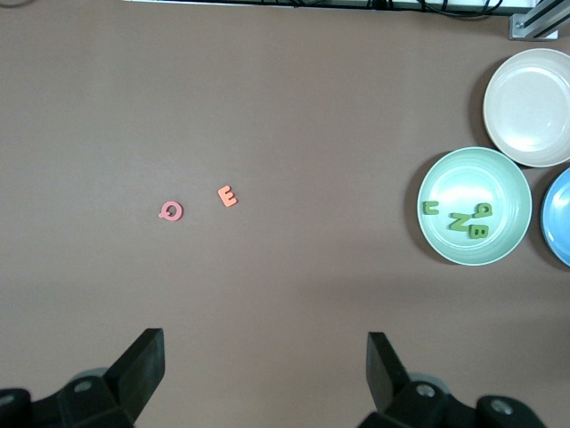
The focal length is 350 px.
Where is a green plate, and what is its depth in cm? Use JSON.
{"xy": [474, 198], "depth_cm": 59.4}
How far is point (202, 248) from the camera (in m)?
0.581
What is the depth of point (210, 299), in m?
0.584
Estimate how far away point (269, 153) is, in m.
0.582
